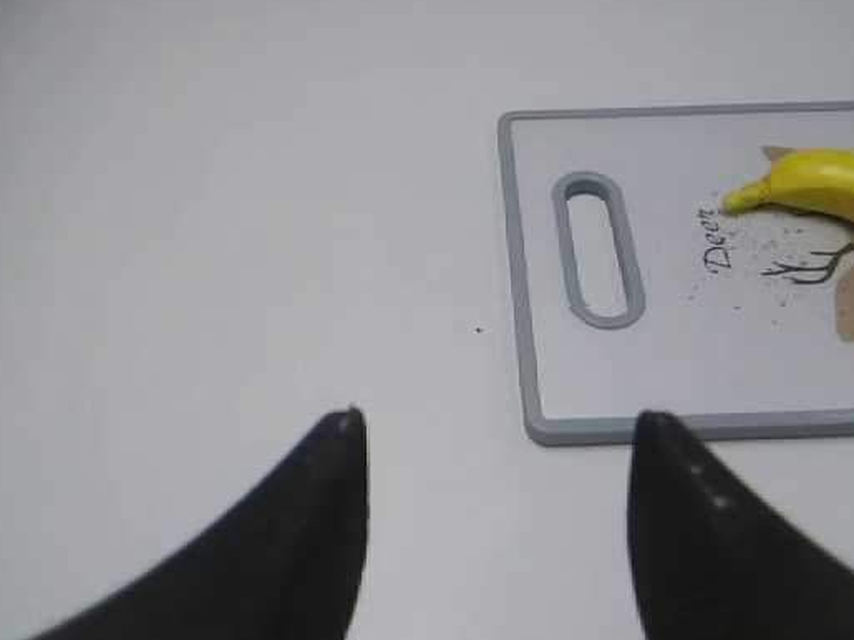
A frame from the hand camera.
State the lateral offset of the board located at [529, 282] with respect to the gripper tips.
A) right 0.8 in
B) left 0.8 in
A
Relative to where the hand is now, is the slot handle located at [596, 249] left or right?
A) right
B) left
A
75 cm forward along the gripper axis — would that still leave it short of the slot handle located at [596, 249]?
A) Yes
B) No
B
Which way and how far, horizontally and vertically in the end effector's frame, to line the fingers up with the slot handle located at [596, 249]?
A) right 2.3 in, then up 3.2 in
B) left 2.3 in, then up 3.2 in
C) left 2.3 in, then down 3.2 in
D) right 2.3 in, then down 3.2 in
D
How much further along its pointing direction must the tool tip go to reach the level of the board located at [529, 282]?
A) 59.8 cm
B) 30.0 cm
B
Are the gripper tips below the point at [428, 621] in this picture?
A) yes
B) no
B
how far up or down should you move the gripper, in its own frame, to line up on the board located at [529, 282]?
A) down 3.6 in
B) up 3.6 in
A
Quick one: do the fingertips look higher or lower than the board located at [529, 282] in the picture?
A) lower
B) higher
A
